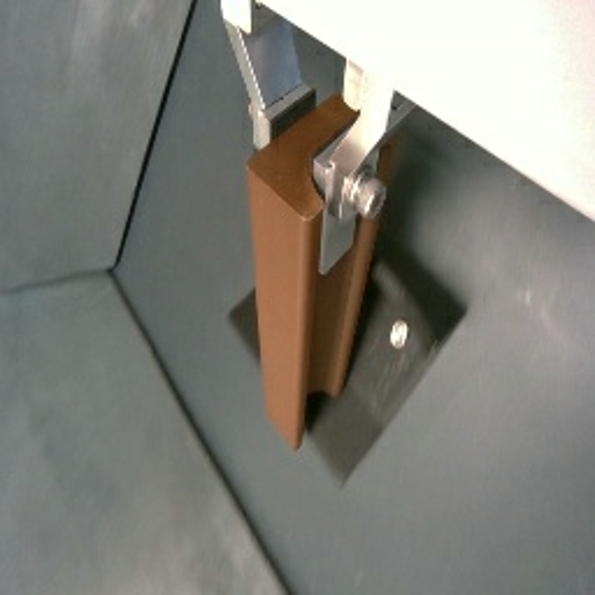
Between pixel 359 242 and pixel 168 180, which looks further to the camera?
pixel 168 180

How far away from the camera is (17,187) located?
36.2cm

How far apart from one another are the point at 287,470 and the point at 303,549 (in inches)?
1.96

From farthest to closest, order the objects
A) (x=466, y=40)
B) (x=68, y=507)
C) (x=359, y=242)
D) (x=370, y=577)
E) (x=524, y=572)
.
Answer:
(x=68, y=507) > (x=370, y=577) > (x=524, y=572) > (x=359, y=242) > (x=466, y=40)

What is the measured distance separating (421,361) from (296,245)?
0.427 feet

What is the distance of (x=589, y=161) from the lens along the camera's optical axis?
2.45 inches

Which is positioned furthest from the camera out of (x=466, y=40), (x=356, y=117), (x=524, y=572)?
(x=524, y=572)

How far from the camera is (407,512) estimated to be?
241 millimetres

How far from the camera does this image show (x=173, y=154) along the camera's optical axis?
0.341 meters

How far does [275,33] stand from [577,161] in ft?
0.307

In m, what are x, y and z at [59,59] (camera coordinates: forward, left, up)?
(0.317, 0.204, 0.158)

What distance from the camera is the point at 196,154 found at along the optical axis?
1.063ft

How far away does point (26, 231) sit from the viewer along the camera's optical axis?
1.254 feet

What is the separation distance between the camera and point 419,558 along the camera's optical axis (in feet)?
0.784

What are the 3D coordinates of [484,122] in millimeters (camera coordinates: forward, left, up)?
(71, -38, 26)

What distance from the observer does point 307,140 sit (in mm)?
129

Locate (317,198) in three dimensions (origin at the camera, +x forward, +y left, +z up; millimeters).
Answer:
(119, -9, 24)

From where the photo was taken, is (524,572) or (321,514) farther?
(321,514)

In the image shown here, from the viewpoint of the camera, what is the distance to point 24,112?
334 mm

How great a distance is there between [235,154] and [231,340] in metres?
0.119

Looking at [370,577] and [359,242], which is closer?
[359,242]

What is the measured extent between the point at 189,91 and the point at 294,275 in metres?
0.246

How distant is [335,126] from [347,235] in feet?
0.100
